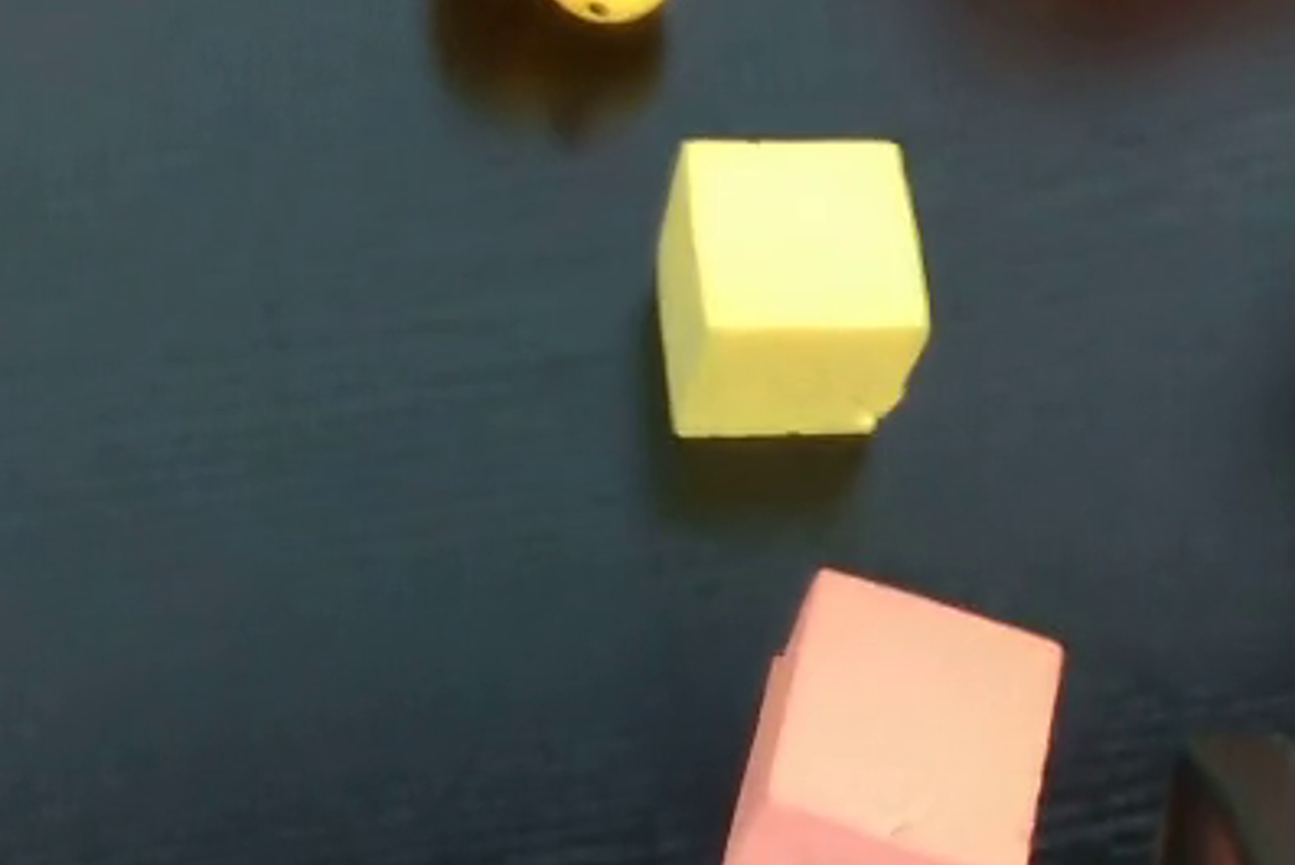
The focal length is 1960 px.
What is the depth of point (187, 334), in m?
0.339
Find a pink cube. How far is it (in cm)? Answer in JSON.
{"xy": [901, 745], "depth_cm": 27.3}
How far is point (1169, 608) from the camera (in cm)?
32.8
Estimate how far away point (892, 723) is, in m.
0.275
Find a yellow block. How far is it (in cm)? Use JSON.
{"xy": [794, 279], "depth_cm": 31.1}
